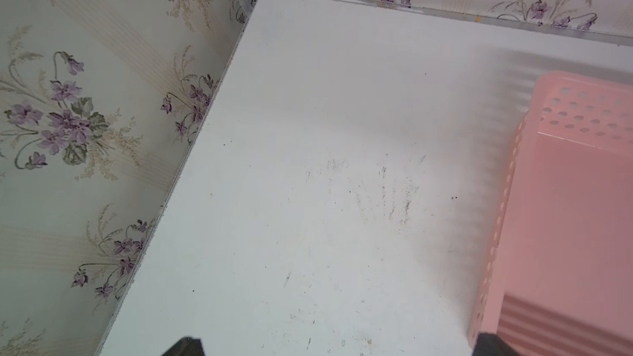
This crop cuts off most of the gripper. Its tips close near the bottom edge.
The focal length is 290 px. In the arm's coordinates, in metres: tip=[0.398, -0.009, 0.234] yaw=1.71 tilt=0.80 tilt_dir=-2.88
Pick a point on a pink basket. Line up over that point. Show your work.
Pink basket: pixel (616, 290)
Where the gripper would land: (367, 307)
Gap right in the image ≈ 0.240 m
Gap up in the image ≈ 0.015 m
Image right, in the arm's axes = (cos(yaw), sin(yaw)) = (cos(1.71), sin(1.71)) = (-0.139, 0.990)
Image up, in the arm's axes = (-sin(yaw), cos(yaw)) = (-0.990, -0.139)
Move = gap right × image right + gap up × image up = 0.240 × (-0.139, 0.990) + 0.015 × (-0.990, -0.139) = (-0.048, 0.236) m
Target = tip + move = (0.398, -0.009) + (-0.048, 0.236) = (0.350, 0.227) m
Length of the move = √((-0.048)² + 0.236²) = 0.241 m
Lined up before the move (within 0.02 m)? 0.241 ≥ 0.02, so no
